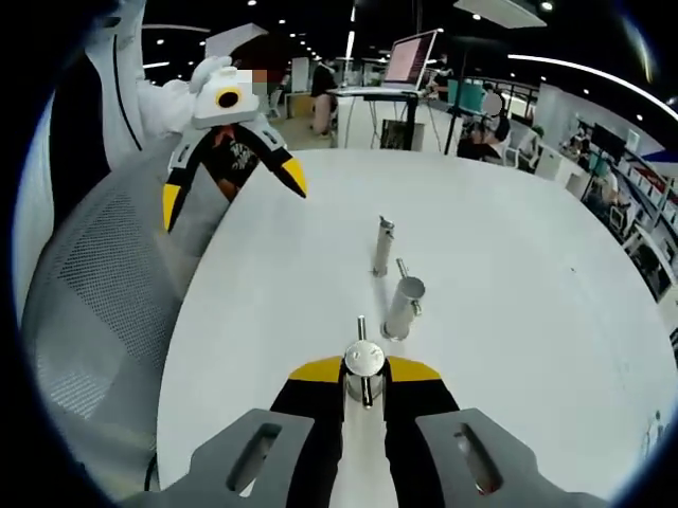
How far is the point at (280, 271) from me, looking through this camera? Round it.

about 24 cm

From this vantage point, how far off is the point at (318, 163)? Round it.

about 48 cm

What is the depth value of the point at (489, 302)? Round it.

about 22 cm

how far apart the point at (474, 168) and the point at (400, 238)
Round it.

about 44 cm

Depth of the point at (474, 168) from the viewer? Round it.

about 53 cm

